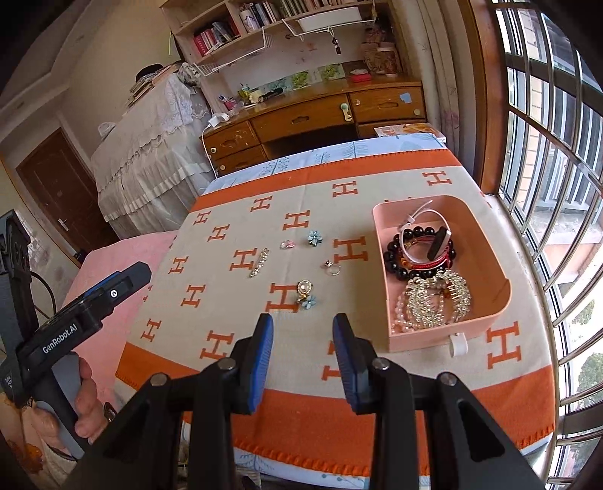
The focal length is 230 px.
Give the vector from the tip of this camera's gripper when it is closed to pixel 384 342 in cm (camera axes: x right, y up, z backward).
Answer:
(8.3, -4.8, -8.5)

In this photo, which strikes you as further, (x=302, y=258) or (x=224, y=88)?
(x=224, y=88)

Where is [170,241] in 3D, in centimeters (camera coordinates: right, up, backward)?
(-51.2, 7.0, -79.4)

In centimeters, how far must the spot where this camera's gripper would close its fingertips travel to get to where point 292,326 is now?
14.1

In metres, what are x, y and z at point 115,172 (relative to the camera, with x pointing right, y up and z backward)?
(-1.542, 0.719, -1.340)

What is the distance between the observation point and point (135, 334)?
1.143 ft

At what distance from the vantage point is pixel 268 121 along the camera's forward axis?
3.192ft

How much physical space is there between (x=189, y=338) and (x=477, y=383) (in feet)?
1.209

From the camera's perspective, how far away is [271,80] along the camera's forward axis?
1.192 metres

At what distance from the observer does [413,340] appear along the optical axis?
178 mm

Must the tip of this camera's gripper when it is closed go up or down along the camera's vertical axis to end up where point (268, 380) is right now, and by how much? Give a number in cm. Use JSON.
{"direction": "down", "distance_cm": 9.6}

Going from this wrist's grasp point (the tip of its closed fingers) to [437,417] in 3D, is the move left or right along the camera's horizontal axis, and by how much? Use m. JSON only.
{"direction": "right", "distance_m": 0.043}

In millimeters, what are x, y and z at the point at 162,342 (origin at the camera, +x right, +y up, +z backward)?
(-231, -137, -312)

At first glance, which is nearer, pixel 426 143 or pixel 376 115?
pixel 426 143

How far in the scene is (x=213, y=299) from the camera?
1.100 feet

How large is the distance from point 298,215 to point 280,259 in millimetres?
96

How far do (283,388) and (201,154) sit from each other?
140.9 cm

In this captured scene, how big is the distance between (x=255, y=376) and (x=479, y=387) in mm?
214

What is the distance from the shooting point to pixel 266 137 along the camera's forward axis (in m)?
1.046

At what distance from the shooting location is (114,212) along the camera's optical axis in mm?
1592

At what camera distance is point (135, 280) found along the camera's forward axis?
0.140 m

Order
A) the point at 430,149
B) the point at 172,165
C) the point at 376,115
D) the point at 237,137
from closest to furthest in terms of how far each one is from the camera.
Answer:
the point at 430,149
the point at 376,115
the point at 237,137
the point at 172,165

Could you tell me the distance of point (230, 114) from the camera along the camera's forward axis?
1.142 m

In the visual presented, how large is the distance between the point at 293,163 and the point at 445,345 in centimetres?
51.2

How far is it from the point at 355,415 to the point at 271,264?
0.235 metres

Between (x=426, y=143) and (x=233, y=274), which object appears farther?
(x=426, y=143)

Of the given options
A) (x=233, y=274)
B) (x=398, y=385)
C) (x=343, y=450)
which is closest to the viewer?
(x=398, y=385)
